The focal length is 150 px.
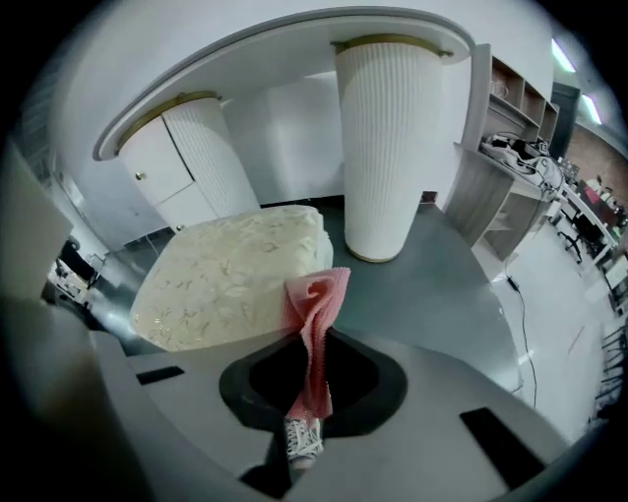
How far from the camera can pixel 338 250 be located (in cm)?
69.9

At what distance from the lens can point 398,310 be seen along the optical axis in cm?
47.9

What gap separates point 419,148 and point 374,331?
22.23 inches

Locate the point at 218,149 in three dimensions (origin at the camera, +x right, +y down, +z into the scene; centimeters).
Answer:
(-31.3, -33.1, 37.7)

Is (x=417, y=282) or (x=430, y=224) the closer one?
(x=417, y=282)

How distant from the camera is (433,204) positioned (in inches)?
31.96

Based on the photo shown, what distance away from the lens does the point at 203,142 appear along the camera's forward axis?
1.059 feet

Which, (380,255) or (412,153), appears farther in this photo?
(380,255)

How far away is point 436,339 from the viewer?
0.38 m

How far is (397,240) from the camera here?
51.9 cm

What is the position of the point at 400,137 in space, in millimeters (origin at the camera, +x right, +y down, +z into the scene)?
(198, -264, 262)

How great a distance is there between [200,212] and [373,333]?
2.341 feet

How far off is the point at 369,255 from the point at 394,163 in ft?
1.22

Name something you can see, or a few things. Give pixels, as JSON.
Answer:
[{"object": "seat", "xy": [228, 273]}]

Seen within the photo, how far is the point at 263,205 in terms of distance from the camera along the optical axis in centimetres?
95.3

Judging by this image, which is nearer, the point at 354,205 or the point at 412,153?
the point at 412,153

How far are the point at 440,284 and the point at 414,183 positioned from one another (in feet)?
1.45

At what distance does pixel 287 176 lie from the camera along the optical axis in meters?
0.80
